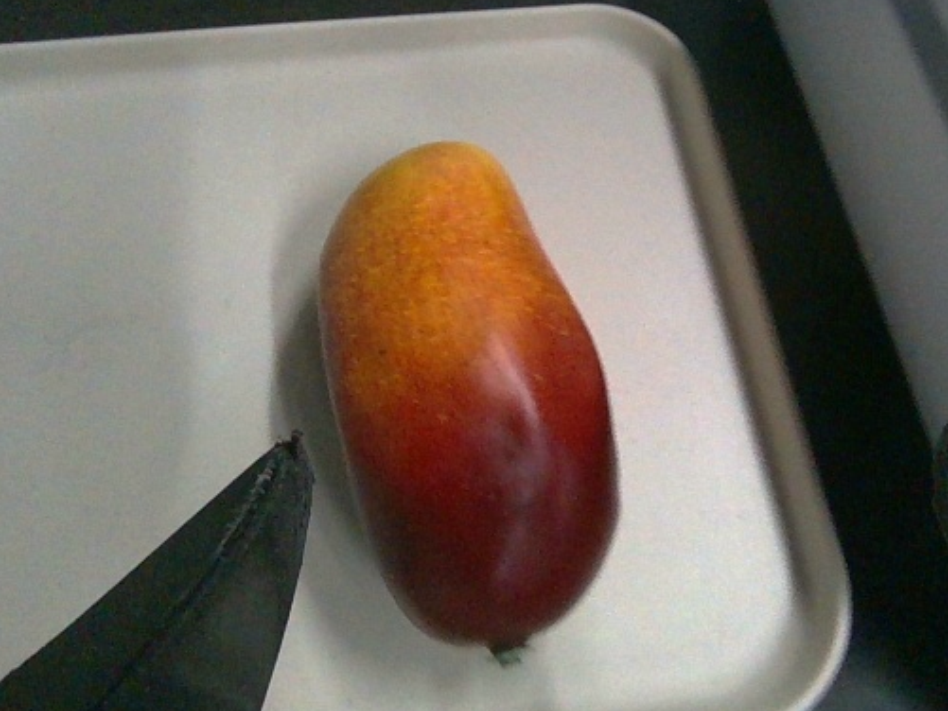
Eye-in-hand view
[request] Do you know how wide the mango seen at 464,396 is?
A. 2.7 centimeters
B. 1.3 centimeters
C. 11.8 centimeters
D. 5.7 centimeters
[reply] D
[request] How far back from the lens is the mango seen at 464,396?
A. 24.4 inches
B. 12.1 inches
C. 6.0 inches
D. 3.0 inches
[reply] C
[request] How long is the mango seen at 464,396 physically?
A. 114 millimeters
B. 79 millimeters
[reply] A
